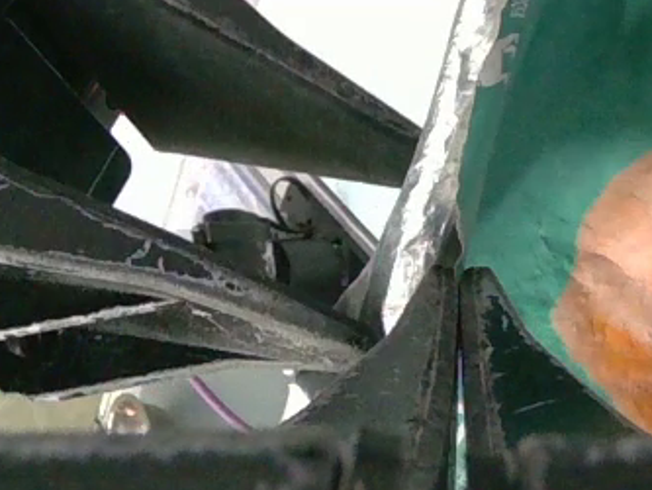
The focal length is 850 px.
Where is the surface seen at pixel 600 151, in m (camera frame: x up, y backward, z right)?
(0.017, -0.149, 0.050)

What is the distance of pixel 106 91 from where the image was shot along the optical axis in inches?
7.77

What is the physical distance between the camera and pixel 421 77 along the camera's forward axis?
2.117ft

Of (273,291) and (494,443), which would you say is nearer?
(494,443)

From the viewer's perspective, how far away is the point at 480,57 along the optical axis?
0.130m

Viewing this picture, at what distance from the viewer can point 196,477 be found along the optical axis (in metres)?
0.036

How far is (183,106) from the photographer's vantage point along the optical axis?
19.0cm

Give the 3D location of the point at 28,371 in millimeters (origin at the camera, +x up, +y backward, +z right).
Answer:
(-25, -184, -59)

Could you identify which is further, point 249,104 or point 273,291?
point 249,104

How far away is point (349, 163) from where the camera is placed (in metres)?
0.181

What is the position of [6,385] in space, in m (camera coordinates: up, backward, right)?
(-0.027, -0.182, -0.062)

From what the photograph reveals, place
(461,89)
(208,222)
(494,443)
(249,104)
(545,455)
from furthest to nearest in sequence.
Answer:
(208,222) > (249,104) > (461,89) > (494,443) > (545,455)

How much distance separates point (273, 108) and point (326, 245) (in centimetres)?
53.0

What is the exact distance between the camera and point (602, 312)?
0.526 ft

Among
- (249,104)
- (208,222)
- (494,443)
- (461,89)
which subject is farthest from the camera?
(208,222)

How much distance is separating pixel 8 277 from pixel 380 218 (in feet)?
1.749

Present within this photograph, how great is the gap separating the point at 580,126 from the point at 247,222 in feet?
1.696

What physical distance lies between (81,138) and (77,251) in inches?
2.43

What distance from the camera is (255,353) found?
164 mm

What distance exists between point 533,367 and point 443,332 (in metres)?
0.017

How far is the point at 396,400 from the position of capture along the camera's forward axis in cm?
8.7

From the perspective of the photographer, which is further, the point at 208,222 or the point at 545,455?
the point at 208,222

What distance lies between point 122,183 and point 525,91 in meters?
0.108
